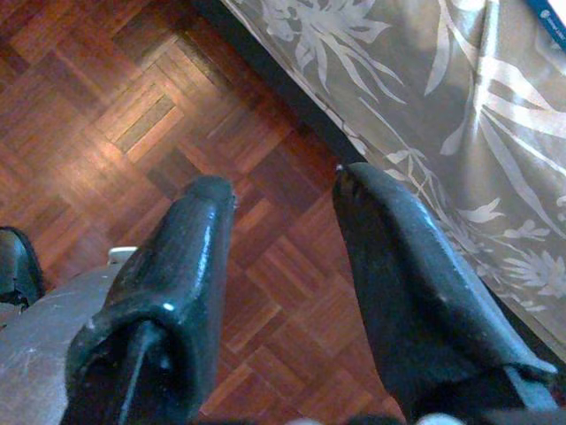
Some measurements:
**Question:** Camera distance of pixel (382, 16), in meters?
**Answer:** 0.279

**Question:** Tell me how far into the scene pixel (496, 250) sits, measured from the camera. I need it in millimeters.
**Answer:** 432

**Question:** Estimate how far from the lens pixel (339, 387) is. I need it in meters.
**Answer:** 0.734

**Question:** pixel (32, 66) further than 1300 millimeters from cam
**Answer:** no

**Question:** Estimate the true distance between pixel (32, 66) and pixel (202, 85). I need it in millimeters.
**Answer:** 285

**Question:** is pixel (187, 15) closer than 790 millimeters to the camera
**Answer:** yes

